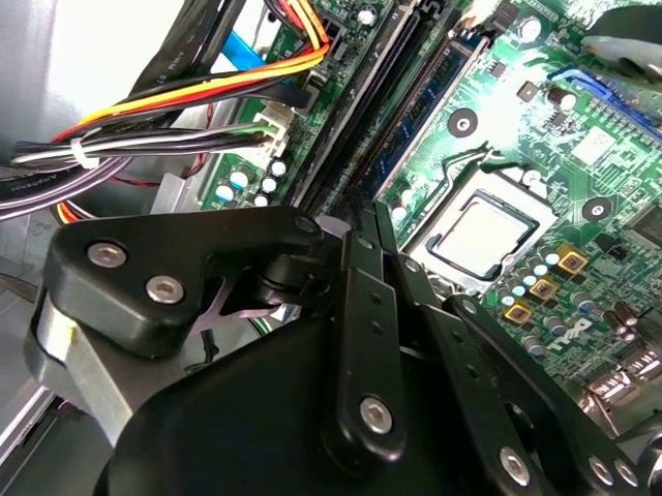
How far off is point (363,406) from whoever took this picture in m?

0.065

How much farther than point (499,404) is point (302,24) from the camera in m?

0.037

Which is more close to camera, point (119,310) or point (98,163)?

point (119,310)

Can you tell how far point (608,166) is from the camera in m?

0.172

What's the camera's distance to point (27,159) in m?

0.121

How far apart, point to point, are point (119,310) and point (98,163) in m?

0.079

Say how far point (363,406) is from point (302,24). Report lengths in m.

0.105

